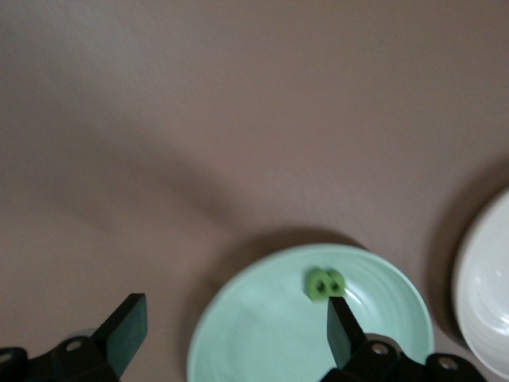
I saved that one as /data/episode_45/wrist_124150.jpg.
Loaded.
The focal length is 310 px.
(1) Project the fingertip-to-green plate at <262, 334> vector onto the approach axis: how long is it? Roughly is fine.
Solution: ~9 cm.
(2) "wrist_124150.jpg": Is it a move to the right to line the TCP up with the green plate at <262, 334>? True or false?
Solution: True.
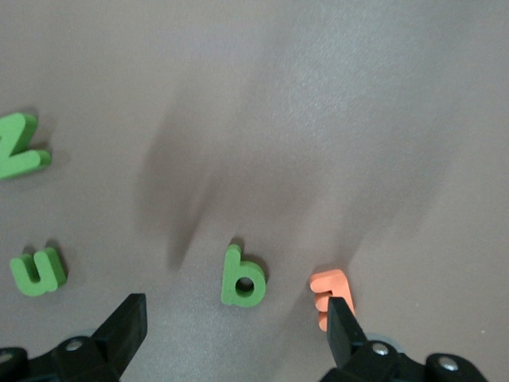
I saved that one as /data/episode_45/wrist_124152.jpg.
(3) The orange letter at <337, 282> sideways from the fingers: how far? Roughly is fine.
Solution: Right by 5 cm.
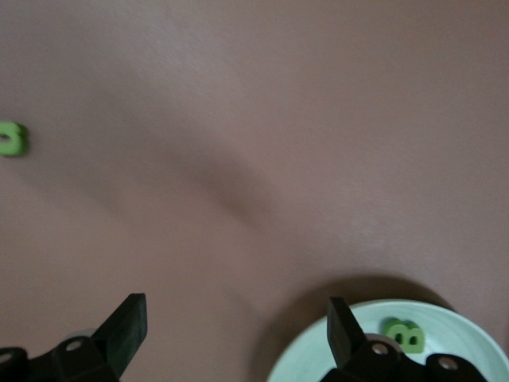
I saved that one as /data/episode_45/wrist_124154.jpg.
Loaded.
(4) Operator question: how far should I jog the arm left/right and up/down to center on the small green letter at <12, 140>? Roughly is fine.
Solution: Left by 17 cm, then up by 10 cm.
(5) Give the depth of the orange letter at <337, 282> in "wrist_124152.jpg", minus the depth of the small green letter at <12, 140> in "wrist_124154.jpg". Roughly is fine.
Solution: -6 cm.
